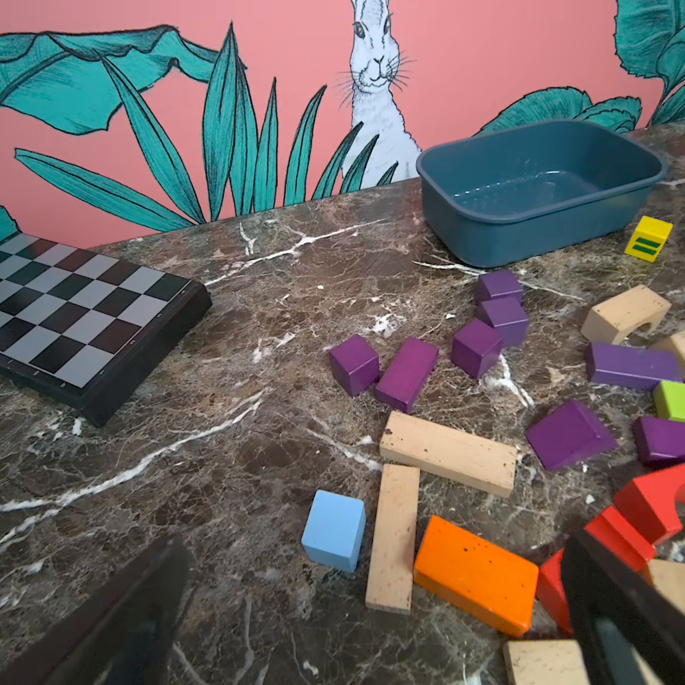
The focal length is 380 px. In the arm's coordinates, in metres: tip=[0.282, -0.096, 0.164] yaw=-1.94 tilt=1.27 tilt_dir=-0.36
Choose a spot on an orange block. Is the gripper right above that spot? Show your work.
Orange block: at (470, 572)
Where the gripper would land: (388, 656)
Error right in the picture ≈ 0.044 m
Error up in the picture ≈ 0.028 m
Picture right, in the arm's axes = (cos(yaw), sin(yaw)) = (cos(-1.94), sin(-1.94)) = (-0.361, -0.933)
Picture up, in the arm's axes = (-sin(yaw), cos(yaw)) = (0.933, -0.361)
Move = error right × picture right + error up × picture up = 0.044 × (-0.361, -0.933) + 0.028 × (0.933, -0.361) = (0.010, -0.051) m
Goal = tip + move = (0.282, -0.096) + (0.010, -0.051) = (0.292, -0.147) m
Distance to move = √(0.010² + (-0.051)²) = 0.052 m
Lined up (within 0.02 m)? 0.052 ≥ 0.02, so no
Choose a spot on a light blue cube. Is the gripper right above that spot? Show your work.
Light blue cube: at (337, 515)
Where the gripper would land: (388, 656)
Error right in the picture ≈ -0.026 m
Error up in the picture ≈ 0.056 m
Picture right, in the arm's axes = (cos(yaw), sin(yaw)) = (cos(-1.94), sin(-1.94)) = (-0.361, -0.933)
Picture up, in the arm's axes = (-sin(yaw), cos(yaw)) = (0.933, -0.361)
Move = error right × picture right + error up × picture up = -0.026 × (-0.361, -0.933) + 0.056 × (0.933, -0.361) = (0.062, 0.004) m
Goal = tip + move = (0.282, -0.096) + (0.062, 0.004) = (0.344, -0.092) m
Distance to move = √(0.062² + 0.004²) = 0.062 m
Lined up (within 0.02 m)? 0.062 ≥ 0.02, so no
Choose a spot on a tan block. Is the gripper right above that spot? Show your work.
Tan block: at (638, 307)
Where the gripper would land: (388, 656)
Error right in the picture ≈ 0.214 m
Error up in the picture ≈ 0.205 m
Picture right, in the arm's axes = (cos(yaw), sin(yaw)) = (cos(-1.94), sin(-1.94)) = (-0.361, -0.933)
Picture up, in the arm's axes = (-sin(yaw), cos(yaw)) = (0.933, -0.361)
Move = error right × picture right + error up × picture up = 0.214 × (-0.361, -0.933) + 0.205 × (0.933, -0.361) = (0.114, -0.274) m
Goal = tip + move = (0.282, -0.096) + (0.114, -0.274) = (0.396, -0.370) m
Distance to move = √(0.114² + (-0.274)²) = 0.297 m
Lined up (within 0.02 m)? 0.297 ≥ 0.02, so no
